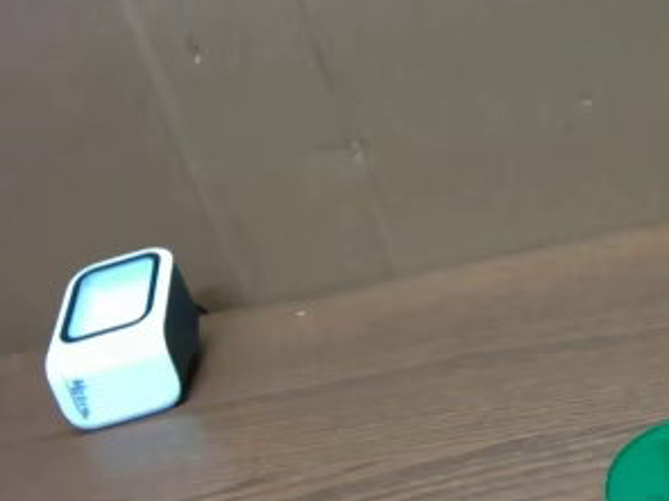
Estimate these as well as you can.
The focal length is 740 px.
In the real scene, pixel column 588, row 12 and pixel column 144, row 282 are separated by 397 millimetres, point to point.
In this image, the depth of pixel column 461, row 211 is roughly 624 millimetres.
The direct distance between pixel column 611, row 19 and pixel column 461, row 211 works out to 195 millimetres.
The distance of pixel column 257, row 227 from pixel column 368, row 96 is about 161 millimetres.
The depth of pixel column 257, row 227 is 682 millimetres.
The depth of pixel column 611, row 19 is 528 millimetres.
